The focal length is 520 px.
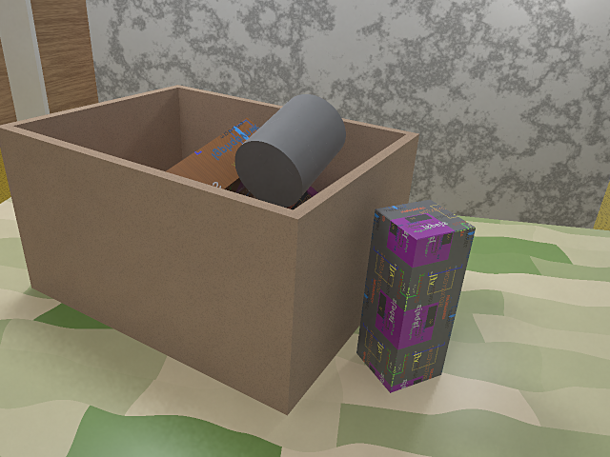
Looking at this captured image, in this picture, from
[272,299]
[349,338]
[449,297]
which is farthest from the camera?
[349,338]

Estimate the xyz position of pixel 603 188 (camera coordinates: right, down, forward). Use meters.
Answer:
(0.681, -0.090, 1.184)

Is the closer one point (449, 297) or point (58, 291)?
point (449, 297)

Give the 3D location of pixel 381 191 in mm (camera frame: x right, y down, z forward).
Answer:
(87, -41, 585)

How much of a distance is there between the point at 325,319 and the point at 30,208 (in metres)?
0.37

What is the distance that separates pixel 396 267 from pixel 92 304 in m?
0.37

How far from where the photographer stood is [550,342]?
0.65m

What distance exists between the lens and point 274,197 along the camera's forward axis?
1.949 feet

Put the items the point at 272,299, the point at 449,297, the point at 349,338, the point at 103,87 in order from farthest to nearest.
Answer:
the point at 103,87
the point at 349,338
the point at 449,297
the point at 272,299

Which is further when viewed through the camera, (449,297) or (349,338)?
(349,338)

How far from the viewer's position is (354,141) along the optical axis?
27.13 inches

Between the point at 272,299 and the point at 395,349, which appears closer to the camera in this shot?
the point at 272,299

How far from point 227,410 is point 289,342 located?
11.0 cm

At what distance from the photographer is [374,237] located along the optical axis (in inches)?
20.96

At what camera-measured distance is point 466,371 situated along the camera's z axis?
1.939 ft

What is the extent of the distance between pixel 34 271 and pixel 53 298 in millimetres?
42

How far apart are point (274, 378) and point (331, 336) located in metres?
0.09

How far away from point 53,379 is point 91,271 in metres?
0.12

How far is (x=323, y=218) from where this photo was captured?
463 mm

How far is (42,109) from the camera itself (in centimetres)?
233.4

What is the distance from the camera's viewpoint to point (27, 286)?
2.267 feet

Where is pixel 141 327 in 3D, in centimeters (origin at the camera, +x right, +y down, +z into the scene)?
(-18.7, 11.4, 59.2)

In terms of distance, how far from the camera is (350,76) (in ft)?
3.73
